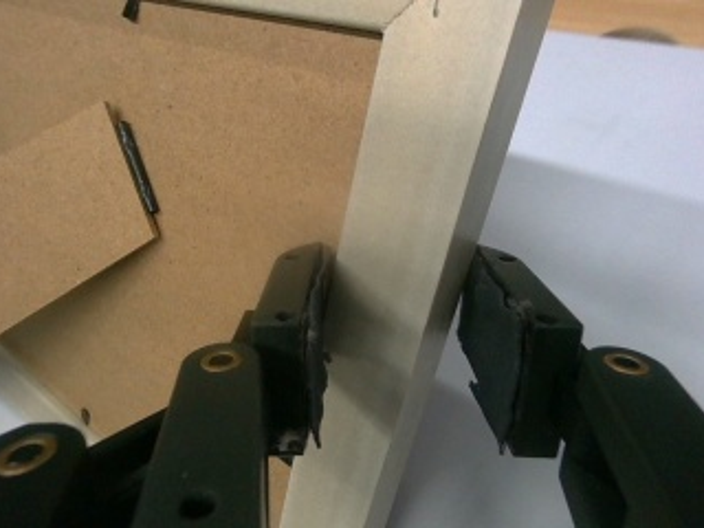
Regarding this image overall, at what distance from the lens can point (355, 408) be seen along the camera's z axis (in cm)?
10.0

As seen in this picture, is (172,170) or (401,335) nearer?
(401,335)

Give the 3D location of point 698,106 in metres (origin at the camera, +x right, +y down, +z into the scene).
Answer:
(0.160, -0.073, 0.221)

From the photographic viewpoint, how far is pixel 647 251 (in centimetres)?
19.3

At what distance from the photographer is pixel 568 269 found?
7.78 inches

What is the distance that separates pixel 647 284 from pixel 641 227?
0.027 m

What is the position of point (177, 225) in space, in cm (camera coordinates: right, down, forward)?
(-6.0, -1.3, 16.2)

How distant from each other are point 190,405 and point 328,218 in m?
0.061

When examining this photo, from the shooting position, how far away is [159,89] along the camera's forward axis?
0.496 feet

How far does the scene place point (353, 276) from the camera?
9.6 centimetres

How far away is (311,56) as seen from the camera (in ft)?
0.343

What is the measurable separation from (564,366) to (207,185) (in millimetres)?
112

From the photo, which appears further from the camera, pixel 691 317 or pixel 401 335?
pixel 691 317

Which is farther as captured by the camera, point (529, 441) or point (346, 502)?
point (346, 502)

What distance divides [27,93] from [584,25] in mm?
301

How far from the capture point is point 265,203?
5.05 inches

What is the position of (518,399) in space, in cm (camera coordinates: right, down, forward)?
(2.7, 2.2, 7.7)

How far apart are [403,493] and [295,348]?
12.3 cm

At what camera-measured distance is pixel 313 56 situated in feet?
0.341

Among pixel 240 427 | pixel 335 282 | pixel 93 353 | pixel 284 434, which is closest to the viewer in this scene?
pixel 240 427

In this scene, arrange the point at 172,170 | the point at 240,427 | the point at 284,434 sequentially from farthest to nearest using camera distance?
the point at 172,170 > the point at 284,434 > the point at 240,427

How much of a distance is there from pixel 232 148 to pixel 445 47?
0.238 ft

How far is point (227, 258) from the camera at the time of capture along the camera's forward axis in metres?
0.147
